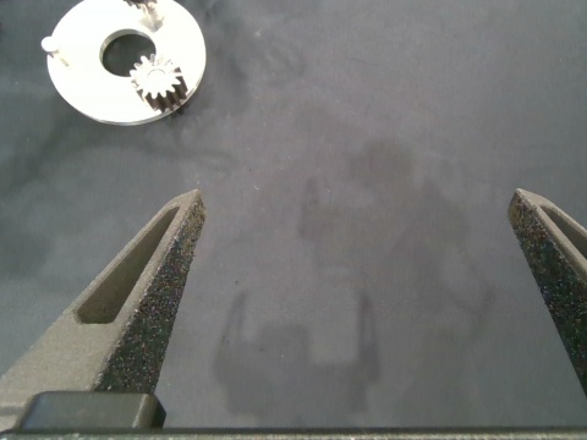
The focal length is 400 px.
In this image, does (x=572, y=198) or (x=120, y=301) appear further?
(x=572, y=198)

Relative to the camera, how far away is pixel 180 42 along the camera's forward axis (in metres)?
0.380

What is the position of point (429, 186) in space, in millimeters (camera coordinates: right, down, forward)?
(126, -31, 358)

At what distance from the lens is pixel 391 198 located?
0.354 m

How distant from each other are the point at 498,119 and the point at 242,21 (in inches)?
10.59

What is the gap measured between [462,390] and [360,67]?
30.7 centimetres

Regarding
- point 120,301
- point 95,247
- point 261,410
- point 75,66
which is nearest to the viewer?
point 120,301

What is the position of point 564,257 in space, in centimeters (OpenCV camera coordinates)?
(6.6, 0.9, 9.1)

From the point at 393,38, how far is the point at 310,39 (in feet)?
0.276

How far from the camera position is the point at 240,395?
31.4 cm

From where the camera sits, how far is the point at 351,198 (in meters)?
0.354

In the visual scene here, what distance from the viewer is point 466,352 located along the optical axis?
324 millimetres

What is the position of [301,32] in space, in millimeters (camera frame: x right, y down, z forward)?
(8, -186, 393)

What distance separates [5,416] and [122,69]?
1.228 feet

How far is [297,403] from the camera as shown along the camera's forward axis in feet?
1.028

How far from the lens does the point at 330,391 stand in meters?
0.316

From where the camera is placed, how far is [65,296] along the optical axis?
0.330m

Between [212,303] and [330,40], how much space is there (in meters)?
0.274

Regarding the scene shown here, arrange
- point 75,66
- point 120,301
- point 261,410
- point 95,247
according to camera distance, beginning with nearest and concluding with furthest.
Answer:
point 120,301 < point 261,410 < point 95,247 < point 75,66

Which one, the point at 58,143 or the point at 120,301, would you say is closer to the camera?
the point at 120,301

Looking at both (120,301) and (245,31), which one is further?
(245,31)

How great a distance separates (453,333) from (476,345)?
22 millimetres

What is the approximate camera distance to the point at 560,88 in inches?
15.16
